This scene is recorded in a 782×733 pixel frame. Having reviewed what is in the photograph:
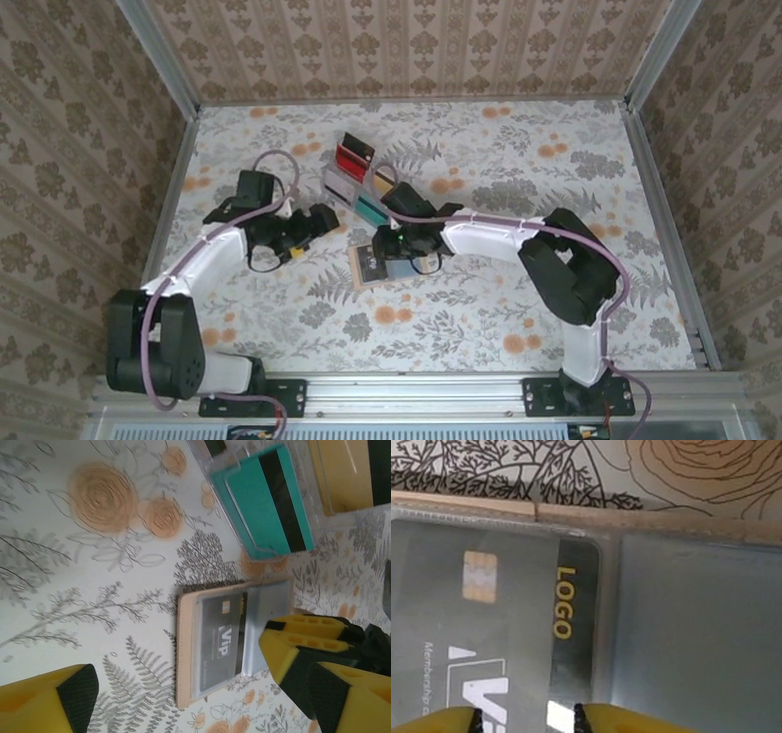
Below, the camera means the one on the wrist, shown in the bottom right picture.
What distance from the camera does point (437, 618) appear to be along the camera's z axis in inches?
4.98

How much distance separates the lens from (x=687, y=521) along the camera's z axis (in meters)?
0.112

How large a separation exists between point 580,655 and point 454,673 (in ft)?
0.107

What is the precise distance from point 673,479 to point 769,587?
28mm

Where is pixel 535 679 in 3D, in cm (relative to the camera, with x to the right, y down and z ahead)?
(-1.1, 2.0, 12.0)

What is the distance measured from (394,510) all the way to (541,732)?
0.061 m

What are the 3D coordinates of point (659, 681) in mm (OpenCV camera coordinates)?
(14, 18, 110)

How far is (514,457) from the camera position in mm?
123

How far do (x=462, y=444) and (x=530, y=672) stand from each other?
0.056 m

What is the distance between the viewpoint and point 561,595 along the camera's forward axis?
0.374 feet

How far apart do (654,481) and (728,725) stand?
49 millimetres

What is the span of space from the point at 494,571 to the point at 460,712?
0.039 m

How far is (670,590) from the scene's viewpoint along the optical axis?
10.6 centimetres

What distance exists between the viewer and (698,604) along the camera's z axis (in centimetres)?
10.5

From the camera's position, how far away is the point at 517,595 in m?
0.117

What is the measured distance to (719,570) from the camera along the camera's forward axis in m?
0.103

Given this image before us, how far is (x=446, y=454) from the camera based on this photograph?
5.07 inches

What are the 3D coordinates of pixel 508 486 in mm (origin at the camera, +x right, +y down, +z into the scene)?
(-18, -23, 125)

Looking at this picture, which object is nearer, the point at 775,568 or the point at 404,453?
the point at 775,568
